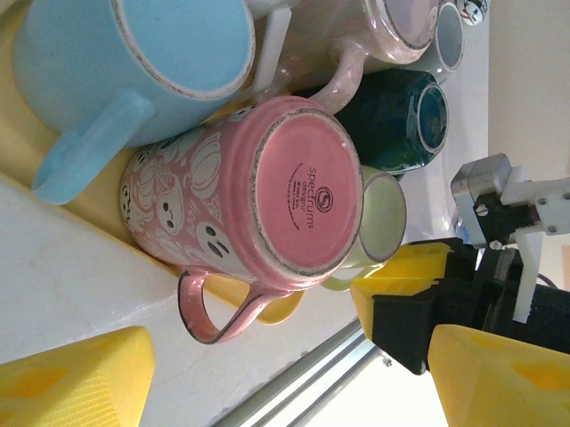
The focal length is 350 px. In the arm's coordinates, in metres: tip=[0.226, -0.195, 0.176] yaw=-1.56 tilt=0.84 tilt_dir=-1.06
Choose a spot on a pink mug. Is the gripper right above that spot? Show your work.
Pink mug: at (250, 197)
Going straight down, the gripper lands at: (105, 258)
Offset right in the picture ≈ 0.017 m
Offset up in the picture ≈ 0.038 m
Picture right, in the arm's axes = (cos(yaw), sin(yaw)) = (cos(-1.56), sin(-1.56)) = (0.011, -1.000)
Picture up, in the arm's axes = (-sin(yaw), cos(yaw)) = (1.000, 0.011)
Move = offset right × picture right + offset up × picture up = 0.017 × (0.011, -1.000) + 0.038 × (1.000, 0.011) = (0.038, -0.017) m
Goal = tip + move = (0.226, -0.195) + (0.038, -0.017) = (0.264, -0.212) m
Distance to move = √(0.038² + (-0.017)²) = 0.042 m
Lined up (within 0.02 m)? 0.042 ≥ 0.02, so no
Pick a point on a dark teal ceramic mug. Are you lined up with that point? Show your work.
Dark teal ceramic mug: at (394, 119)
Going straight down, the gripper lands at: (105, 258)
Offset right in the picture ≈ 0.151 m
Offset up in the picture ≈ 0.083 m
Picture right, in the arm's axes = (cos(yaw), sin(yaw)) = (cos(-1.56), sin(-1.56)) = (0.011, -1.000)
Picture up, in the arm's axes = (-sin(yaw), cos(yaw)) = (1.000, 0.011)
Move = offset right × picture right + offset up × picture up = 0.151 × (0.011, -1.000) + 0.083 × (1.000, 0.011) = (0.085, -0.150) m
Goal = tip + move = (0.226, -0.195) + (0.085, -0.150) = (0.311, -0.345) m
Distance to move = √(0.085² + (-0.150)²) = 0.172 m
Lined up (within 0.02 m)? 0.172 ≥ 0.02, so no
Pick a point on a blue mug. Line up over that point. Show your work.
Blue mug: at (118, 75)
Going straight down, the gripper lands at: (105, 258)
Offset right in the picture ≈ -0.020 m (measured parallel to the ground, though from here the point appears right of the landing spot)
Offset up in the picture ≈ 0.080 m
Picture right, in the arm's axes = (cos(yaw), sin(yaw)) = (cos(-1.56), sin(-1.56)) = (0.011, -1.000)
Picture up, in the arm's axes = (-sin(yaw), cos(yaw)) = (1.000, 0.011)
Move = offset right × picture right + offset up × picture up = -0.020 × (0.011, -1.000) + 0.080 × (1.000, 0.011) = (0.080, 0.021) m
Goal = tip + move = (0.226, -0.195) + (0.080, 0.021) = (0.306, -0.174) m
Distance to move = √(0.080² + 0.021²) = 0.083 m
Lined up before the move (within 0.02 m)? 0.083 ≥ 0.02, so no
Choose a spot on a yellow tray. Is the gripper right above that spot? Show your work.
Yellow tray: at (27, 140)
Going straight down, the gripper lands at: (105, 258)
Offset right in the picture ≈ -0.034 m
Offset up in the picture ≈ 0.067 m
Picture right, in the arm's axes = (cos(yaw), sin(yaw)) = (cos(-1.56), sin(-1.56)) = (0.011, -1.000)
Picture up, in the arm's axes = (-sin(yaw), cos(yaw)) = (1.000, 0.011)
Move = offset right × picture right + offset up × picture up = -0.034 × (0.011, -1.000) + 0.067 × (1.000, 0.011) = (0.067, 0.035) m
Goal = tip + move = (0.226, -0.195) + (0.067, 0.035) = (0.293, -0.160) m
Distance to move = √(0.067² + 0.035²) = 0.076 m
Lined up (within 0.02 m)? 0.076 ≥ 0.02, so no
